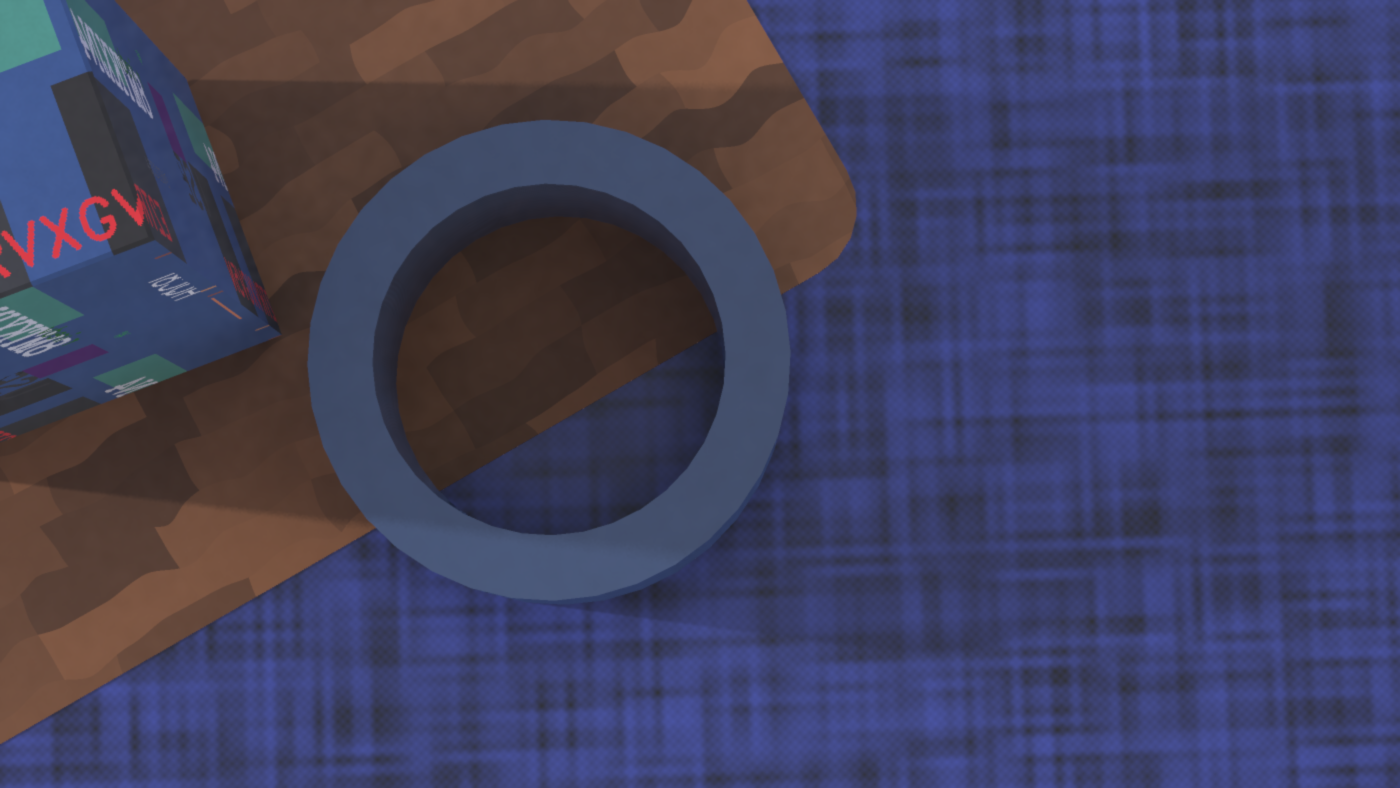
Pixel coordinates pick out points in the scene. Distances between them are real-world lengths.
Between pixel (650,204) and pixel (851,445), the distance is 8 cm.
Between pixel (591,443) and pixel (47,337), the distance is 15 cm.
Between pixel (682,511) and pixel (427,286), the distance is 9 cm.
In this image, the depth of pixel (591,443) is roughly 69 cm.
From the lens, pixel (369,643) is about 69 cm away.
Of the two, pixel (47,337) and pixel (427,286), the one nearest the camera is pixel (47,337).
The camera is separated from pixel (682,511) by 64 cm.
